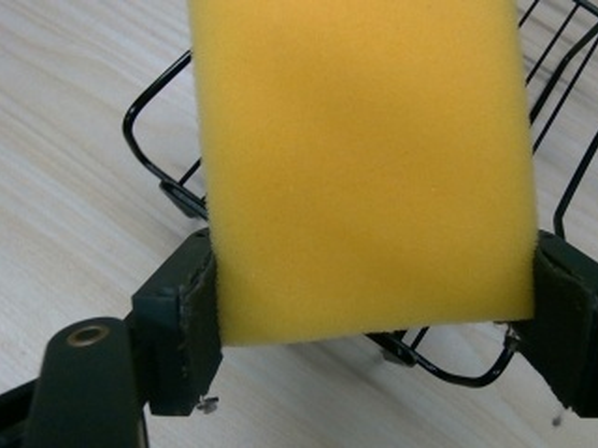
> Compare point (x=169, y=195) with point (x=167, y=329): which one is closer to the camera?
point (x=167, y=329)
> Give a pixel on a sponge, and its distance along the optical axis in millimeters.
(x=363, y=168), 80 millimetres
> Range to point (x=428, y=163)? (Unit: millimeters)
80
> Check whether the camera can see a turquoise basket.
Nope
